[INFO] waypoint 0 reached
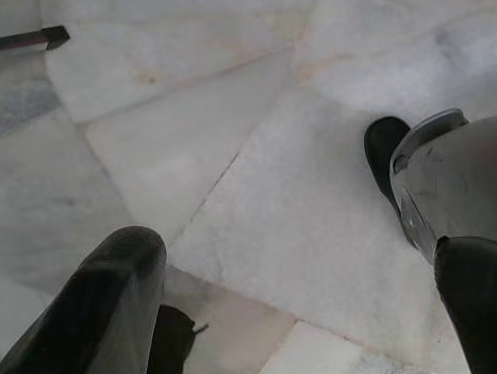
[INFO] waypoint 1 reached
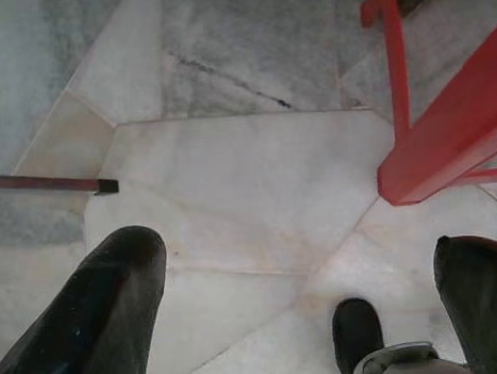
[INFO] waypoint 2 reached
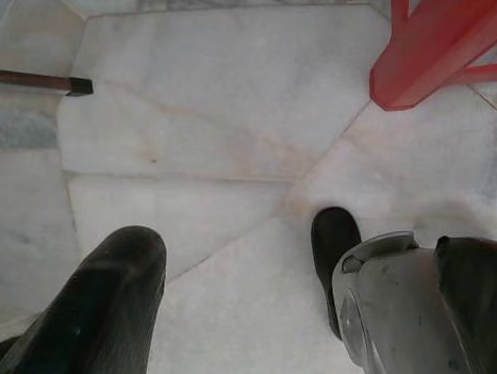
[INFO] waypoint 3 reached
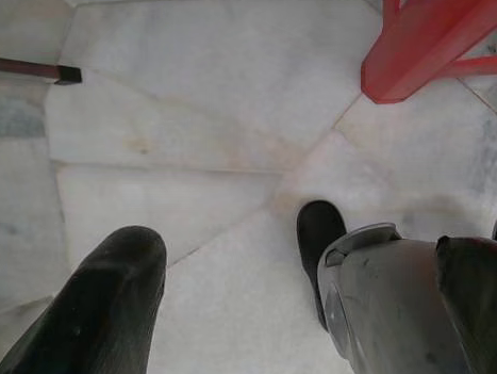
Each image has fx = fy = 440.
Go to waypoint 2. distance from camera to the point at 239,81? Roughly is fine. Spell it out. Twenty-five inches.
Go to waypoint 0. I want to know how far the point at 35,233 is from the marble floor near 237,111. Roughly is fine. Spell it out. Sixteen inches.
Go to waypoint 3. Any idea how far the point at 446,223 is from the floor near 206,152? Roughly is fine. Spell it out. Fourteen inches.
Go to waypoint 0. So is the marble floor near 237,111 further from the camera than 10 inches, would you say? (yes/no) Yes.
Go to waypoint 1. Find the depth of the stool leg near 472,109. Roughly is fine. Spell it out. Fourteen inches.
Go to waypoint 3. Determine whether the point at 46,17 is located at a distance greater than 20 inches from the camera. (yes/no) Yes.
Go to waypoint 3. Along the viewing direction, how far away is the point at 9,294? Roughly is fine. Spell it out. Twenty-six inches.
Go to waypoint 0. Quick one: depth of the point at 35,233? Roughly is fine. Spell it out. Twenty-eight inches.
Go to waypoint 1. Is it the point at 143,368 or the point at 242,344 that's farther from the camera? The point at 242,344.
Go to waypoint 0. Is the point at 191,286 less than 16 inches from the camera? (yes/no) No.
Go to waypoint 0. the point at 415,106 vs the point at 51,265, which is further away The point at 51,265.
